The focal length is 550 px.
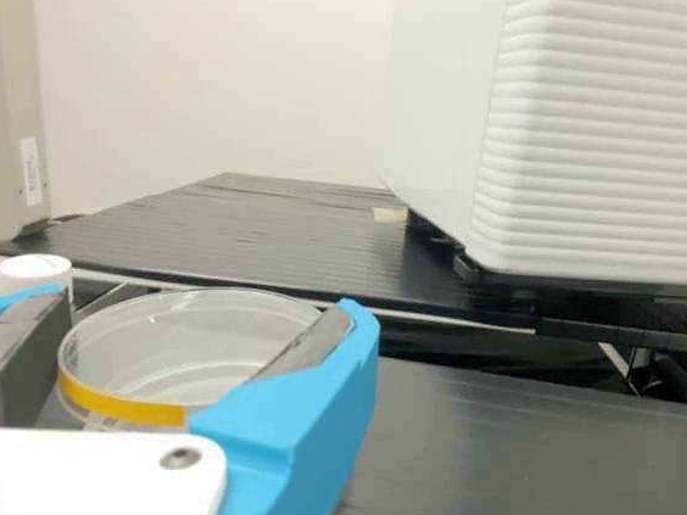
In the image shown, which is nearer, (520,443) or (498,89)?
(520,443)

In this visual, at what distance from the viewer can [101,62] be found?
101.0 cm

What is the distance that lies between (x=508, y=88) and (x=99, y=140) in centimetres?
94.5

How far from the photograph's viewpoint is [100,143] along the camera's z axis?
104.9 centimetres

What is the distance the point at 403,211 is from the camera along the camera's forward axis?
2.423 feet

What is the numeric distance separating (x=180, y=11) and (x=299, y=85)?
23.9 cm

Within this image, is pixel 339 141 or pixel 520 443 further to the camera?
pixel 339 141

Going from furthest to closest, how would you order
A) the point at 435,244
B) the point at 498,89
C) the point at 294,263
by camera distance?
the point at 435,244
the point at 294,263
the point at 498,89

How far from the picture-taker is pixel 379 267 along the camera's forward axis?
44.9cm

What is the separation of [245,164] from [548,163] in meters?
0.804

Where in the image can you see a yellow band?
(121,404)

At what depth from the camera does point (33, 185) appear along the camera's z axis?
1.419 feet

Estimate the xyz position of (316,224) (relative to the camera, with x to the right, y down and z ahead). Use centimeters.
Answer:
(-3.0, -3.6, 60.1)

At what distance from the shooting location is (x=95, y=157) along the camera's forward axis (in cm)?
105.9

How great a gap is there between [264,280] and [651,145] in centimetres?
24.9

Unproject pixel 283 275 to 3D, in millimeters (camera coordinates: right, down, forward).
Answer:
(-44, 13, 401)

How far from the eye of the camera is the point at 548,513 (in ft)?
0.562

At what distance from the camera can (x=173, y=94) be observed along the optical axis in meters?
1.008
